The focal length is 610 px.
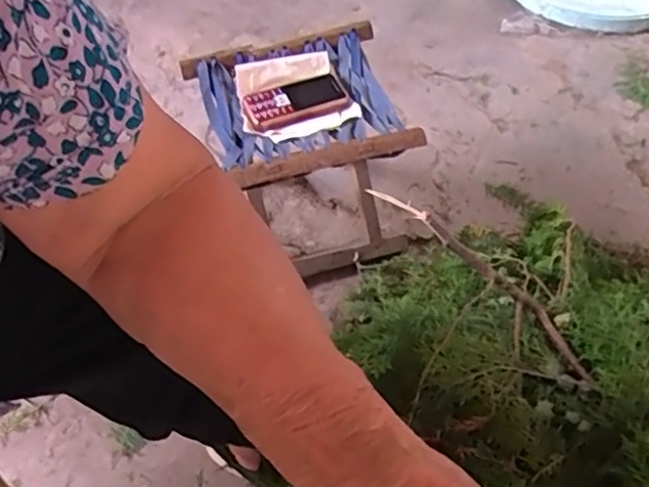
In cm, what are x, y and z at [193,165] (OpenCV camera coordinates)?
(-6.5, -3.9, 30.3)

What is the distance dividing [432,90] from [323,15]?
0.925 feet

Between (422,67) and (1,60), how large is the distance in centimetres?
95.1

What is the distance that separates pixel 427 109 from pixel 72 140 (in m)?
0.885

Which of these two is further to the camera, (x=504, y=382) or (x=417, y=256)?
(x=417, y=256)

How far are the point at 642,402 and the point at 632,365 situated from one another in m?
0.032

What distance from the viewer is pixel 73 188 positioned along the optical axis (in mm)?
273

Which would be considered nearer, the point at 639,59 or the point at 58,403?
the point at 58,403

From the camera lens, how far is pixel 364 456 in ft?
0.754

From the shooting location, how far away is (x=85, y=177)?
0.270m

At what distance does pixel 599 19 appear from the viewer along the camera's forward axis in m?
1.138

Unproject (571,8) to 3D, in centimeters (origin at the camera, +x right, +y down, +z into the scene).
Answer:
(45.9, -43.6, 112.7)

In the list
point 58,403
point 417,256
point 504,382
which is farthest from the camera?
point 417,256

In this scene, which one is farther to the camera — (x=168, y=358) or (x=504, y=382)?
(x=504, y=382)

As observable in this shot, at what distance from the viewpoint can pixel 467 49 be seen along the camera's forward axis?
1.123 metres

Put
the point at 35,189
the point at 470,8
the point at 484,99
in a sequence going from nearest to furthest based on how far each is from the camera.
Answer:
the point at 35,189 < the point at 484,99 < the point at 470,8

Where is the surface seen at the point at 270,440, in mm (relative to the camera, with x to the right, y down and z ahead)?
(-23, 83, 256)

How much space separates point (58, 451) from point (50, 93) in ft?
1.972

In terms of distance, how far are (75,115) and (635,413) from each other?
44.0 cm

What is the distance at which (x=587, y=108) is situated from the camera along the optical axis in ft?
3.453

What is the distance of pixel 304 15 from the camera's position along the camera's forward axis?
1.188 metres

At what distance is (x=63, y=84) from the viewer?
24.1cm

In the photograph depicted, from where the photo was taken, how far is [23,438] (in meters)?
0.718
